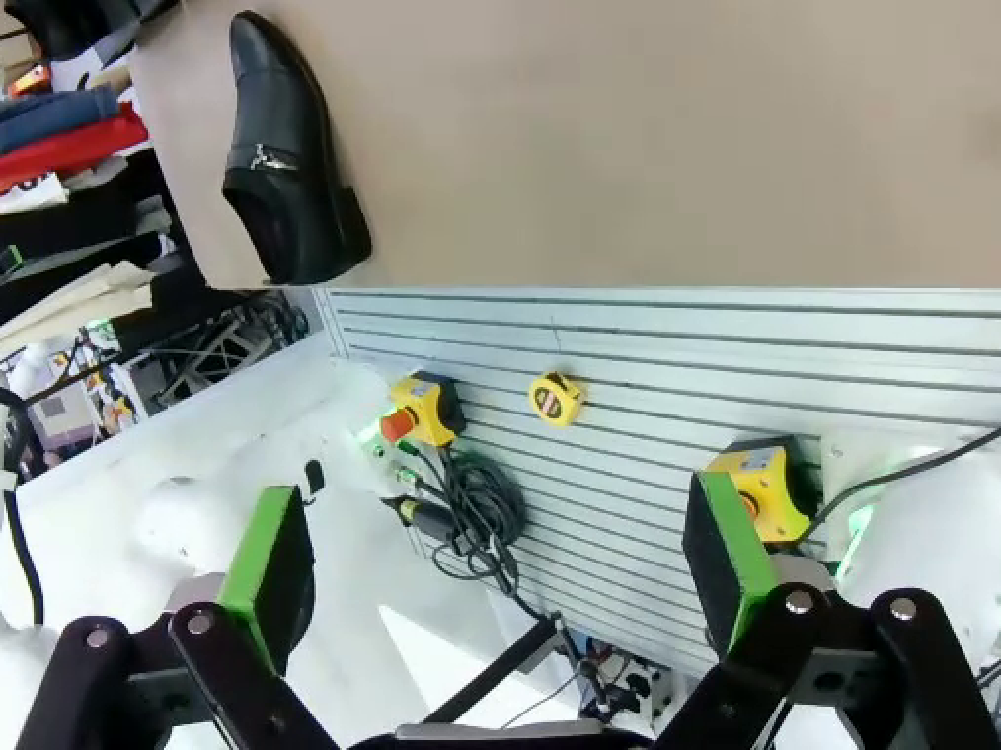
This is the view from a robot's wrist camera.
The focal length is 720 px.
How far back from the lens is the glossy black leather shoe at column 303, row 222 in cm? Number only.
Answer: 63.1
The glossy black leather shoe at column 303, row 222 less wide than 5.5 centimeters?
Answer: Nope
